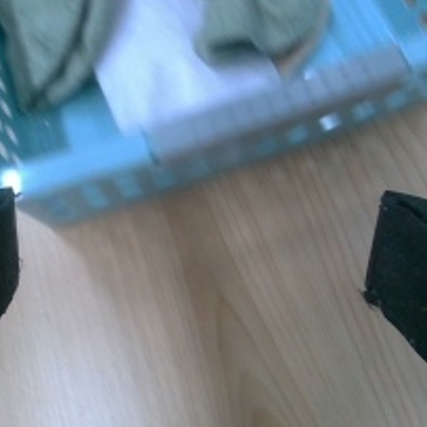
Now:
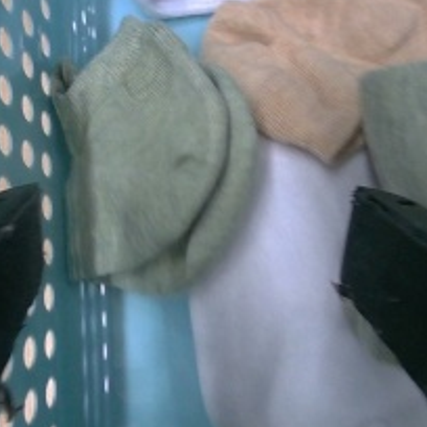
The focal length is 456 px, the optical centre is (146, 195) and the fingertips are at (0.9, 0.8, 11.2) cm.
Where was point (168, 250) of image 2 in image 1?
[73, 44]
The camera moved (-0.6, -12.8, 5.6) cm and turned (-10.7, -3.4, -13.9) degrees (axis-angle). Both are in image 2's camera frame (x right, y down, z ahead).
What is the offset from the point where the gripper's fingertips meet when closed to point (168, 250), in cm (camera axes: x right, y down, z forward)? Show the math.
Same point in image 1: (73, 44)
Lens distortion: small
With the camera's turn undone = (73, 44) rotated by (10.7, 3.4, 13.9) degrees = (147, -67)
Parallax in y = -67 - 250 = -317 px
Pixels from centre = -67 - 195 = -262 px
Depth = (focal length * move down - pixels from centre * move ahead) / parallax = (456 * (-12.8) - (-262) * 5.6) / (-317) = (-5836.8 - (-1467.2)) / (-317) = -4369.6 / (-317) = 13.8 cm
Right of the camera = (x - centre x) * depth / focal length = (168 - 146) * 13.8 / 456 = 0.7 cm
Down from the camera = (y - centre y) * depth / focal length = (250 - 195) * 13.8 / 456 = 1.7 cm
From the fingertips = (right, down, depth) - fingertips = (0.7, 1.7, 13.8) - (0.9, 0.8, 11.2) = (-0.2, 0.9, 2.6) cm
Would the fingertips close on that exact spot? no
